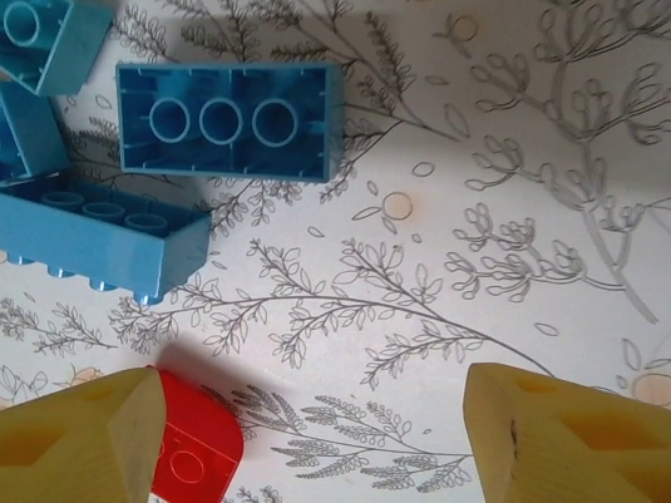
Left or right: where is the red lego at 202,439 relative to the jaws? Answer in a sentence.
Compared with the jaws, the red lego at 202,439 is off to the left.
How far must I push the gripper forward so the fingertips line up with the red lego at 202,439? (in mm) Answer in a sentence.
Along the gripper's pointing direction, the red lego at 202,439 lies ahead of the fingertips by 44 mm.
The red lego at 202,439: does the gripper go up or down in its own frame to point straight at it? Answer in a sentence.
For pointing at the red lego at 202,439, the required vertical shift in the end effector's frame is down.
